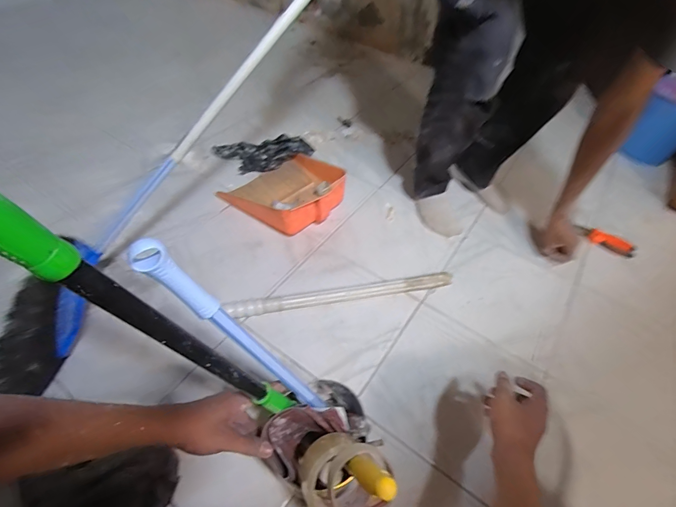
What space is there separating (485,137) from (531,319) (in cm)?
49.4

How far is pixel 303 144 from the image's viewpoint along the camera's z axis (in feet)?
3.767

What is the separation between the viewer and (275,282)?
88.9 cm

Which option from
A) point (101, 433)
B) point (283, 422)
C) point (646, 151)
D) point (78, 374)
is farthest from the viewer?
point (646, 151)

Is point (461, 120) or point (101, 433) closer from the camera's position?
point (101, 433)

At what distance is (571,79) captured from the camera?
774 millimetres

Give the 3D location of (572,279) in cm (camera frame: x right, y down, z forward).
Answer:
(62.1, 6.8, 91.9)

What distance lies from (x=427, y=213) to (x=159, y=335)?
86.6cm

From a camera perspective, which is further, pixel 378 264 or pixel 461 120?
pixel 378 264

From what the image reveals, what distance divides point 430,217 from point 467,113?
0.363 meters

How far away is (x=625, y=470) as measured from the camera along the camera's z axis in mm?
637

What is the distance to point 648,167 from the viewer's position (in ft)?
4.198

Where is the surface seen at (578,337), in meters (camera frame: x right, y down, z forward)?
(0.579, 0.202, 0.832)

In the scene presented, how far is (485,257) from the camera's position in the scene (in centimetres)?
96.4

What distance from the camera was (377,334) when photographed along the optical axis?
0.785m

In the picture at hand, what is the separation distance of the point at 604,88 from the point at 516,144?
21.5cm

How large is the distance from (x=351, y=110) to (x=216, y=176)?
0.637m

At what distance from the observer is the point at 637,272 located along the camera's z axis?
3.136ft

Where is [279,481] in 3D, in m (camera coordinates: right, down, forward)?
(-0.099, 0.391, 0.600)

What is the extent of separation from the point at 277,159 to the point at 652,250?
115.3 centimetres

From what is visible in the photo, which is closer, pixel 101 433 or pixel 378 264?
pixel 101 433

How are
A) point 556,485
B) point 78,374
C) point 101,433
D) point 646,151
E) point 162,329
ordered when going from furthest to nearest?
1. point 646,151
2. point 78,374
3. point 556,485
4. point 101,433
5. point 162,329

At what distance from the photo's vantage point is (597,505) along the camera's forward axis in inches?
22.91
